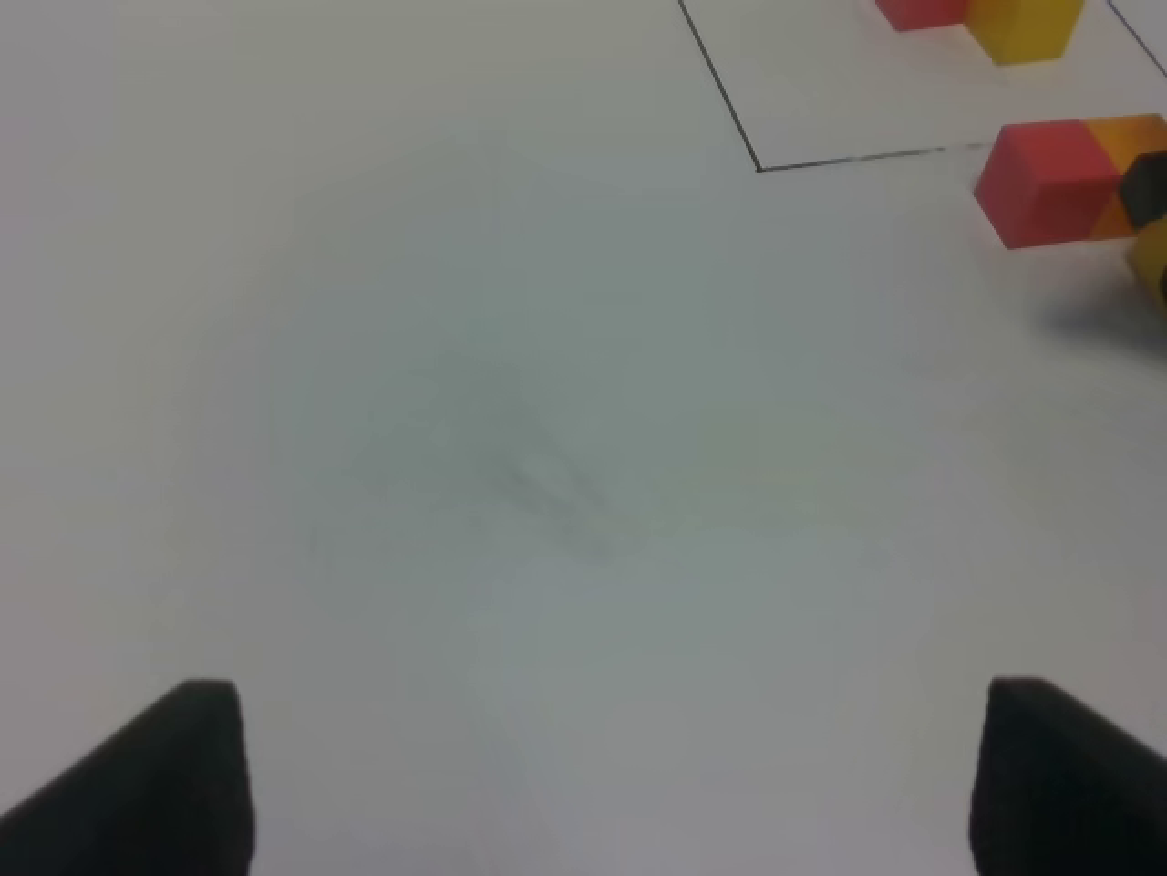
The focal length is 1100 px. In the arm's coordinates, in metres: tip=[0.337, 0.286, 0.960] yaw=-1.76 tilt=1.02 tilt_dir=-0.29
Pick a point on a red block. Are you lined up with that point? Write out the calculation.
Red block: pixel (1043, 179)
Spot straight below the gripper: below the image
Gap right in the image ≈ 0.175 m
Gap up in the image ≈ 0.249 m
Image right, in the arm's axes = (cos(yaw), sin(yaw)) = (cos(-1.76), sin(-1.76)) = (-0.188, -0.982)
Image up, in the arm's axes = (-sin(yaw), cos(yaw)) = (0.982, -0.188)
Move = gap right * image right + gap up * image up = 0.175 * (-0.188, -0.982) + 0.249 * (0.982, -0.188) = (0.212, -0.219) m
New position = tip + move = (0.337, 0.286) + (0.212, -0.219) = (0.549, 0.067) m
Length of the move = sqrt(0.212^2 + (-0.219)^2) = 0.305 m
Lined up (within 0.02 m)? 0.305 >= 0.02, so no
